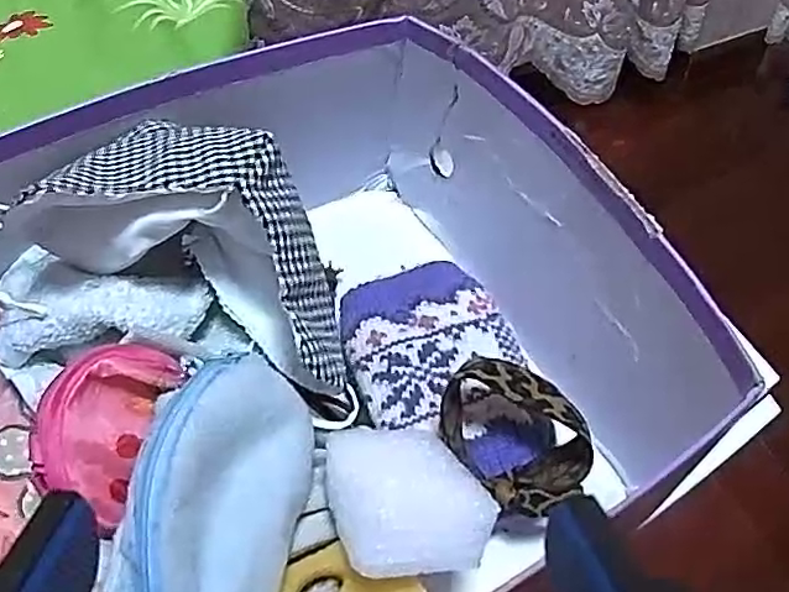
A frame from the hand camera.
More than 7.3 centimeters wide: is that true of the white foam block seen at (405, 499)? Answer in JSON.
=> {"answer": false}
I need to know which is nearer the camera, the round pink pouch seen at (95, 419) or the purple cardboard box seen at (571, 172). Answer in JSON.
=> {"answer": "round pink pouch"}
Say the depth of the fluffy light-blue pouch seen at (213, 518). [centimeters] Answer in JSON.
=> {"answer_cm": 23.7}
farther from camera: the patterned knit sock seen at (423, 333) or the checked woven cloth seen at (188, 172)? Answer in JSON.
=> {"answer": "patterned knit sock"}
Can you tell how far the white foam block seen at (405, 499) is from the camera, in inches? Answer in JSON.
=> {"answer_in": 10.2}
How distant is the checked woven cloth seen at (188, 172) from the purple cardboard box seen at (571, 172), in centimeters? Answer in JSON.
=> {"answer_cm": 15.6}
